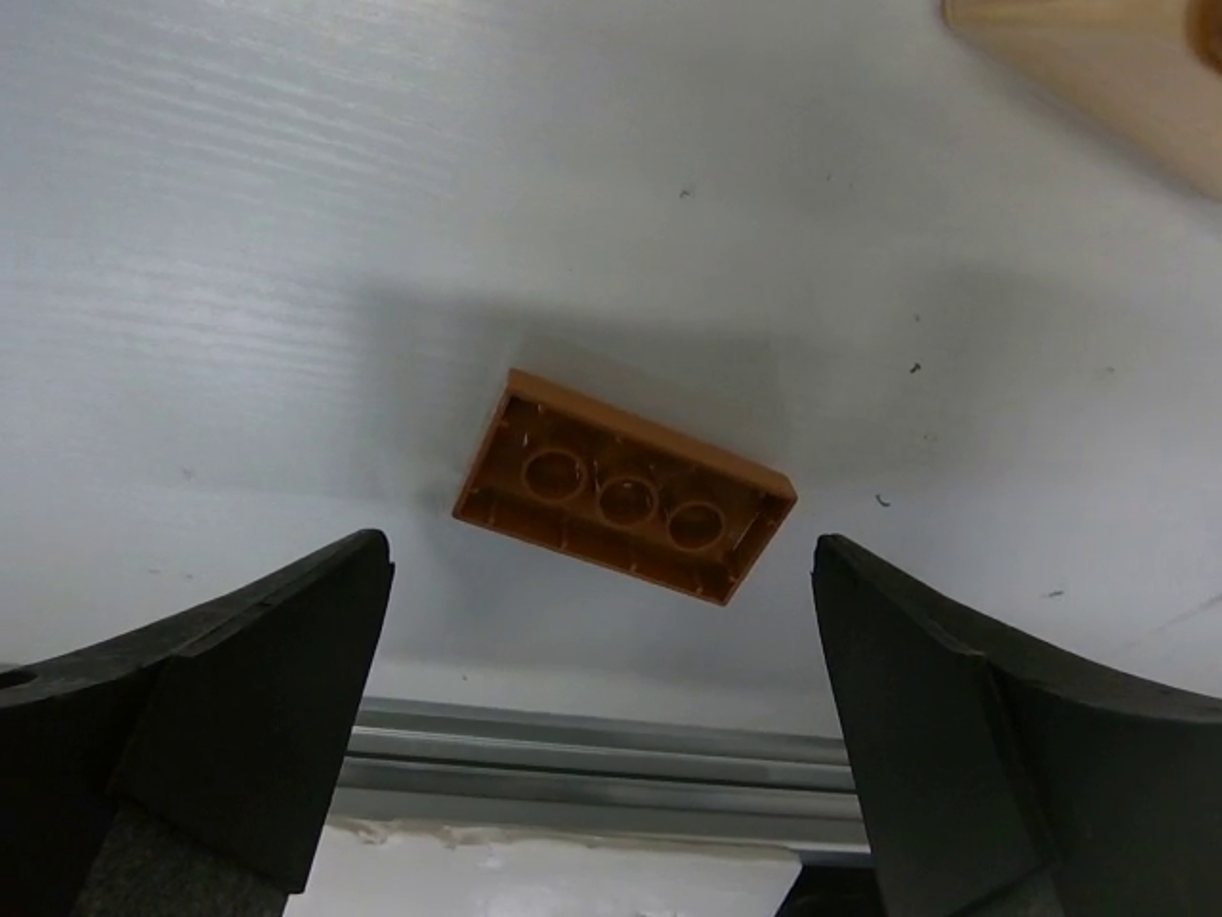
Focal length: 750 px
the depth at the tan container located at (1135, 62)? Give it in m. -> Its depth is about 0.087 m.
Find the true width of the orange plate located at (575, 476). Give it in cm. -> Probably around 3.2 cm.
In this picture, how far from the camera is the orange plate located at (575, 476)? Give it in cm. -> Around 15.0 cm.
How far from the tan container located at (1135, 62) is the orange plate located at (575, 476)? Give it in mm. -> roughly 107 mm
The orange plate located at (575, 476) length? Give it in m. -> 0.063 m or so.
